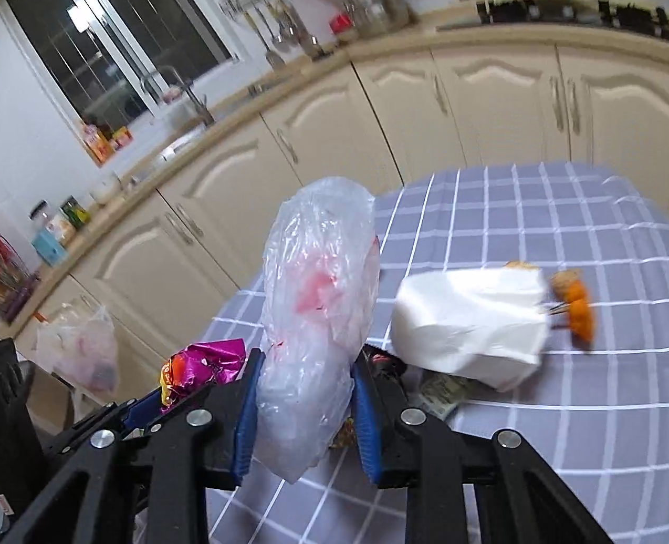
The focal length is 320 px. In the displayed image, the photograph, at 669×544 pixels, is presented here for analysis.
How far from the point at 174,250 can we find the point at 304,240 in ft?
3.470

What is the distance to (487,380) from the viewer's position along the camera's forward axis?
16.4 cm

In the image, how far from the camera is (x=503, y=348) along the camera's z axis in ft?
0.491

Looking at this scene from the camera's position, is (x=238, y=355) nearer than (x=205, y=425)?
No

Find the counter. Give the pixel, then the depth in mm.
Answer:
[419, 37], 769 mm

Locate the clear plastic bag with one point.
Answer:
(317,319)

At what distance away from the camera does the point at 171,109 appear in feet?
4.262

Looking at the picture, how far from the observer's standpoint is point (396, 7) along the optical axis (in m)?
1.098

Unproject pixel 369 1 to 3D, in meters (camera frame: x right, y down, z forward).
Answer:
(0.187, -1.194, 1.059)

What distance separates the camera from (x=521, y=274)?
0.154 metres

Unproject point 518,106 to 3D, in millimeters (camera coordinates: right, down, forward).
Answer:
(506, -442, 689)

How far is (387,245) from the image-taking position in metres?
0.315

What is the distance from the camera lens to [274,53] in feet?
4.682

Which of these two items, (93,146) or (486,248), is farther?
(93,146)

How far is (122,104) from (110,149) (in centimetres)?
26.9

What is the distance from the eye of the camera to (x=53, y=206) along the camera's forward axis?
42.28 inches

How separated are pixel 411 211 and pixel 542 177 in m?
0.153

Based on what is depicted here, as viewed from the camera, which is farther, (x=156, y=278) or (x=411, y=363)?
(x=156, y=278)

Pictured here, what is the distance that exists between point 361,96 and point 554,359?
1252 mm
